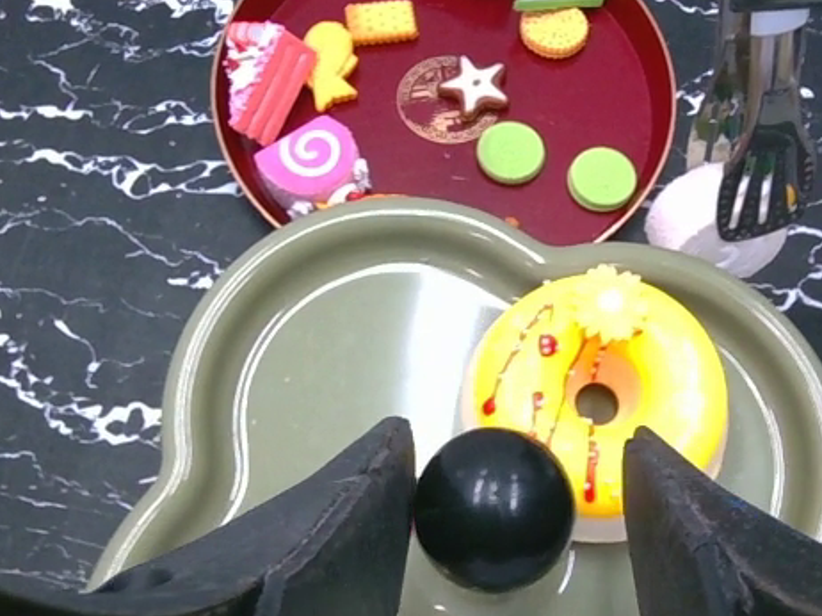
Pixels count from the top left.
- In this shot, which object is farther from the gripper's fingertips, the black knob or the yellow donut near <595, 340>?
- The yellow donut
- Judging by depth from the camera, is the black knob farther or closer than the dark-red plate near <595, 100>?
- Closer
- Relative to where the dark-red plate near <595, 100> is in the frame, is the yellow donut up or down?
- Down
- To avoid the dark-red plate near <595, 100>, does the gripper go right or left?
- Left
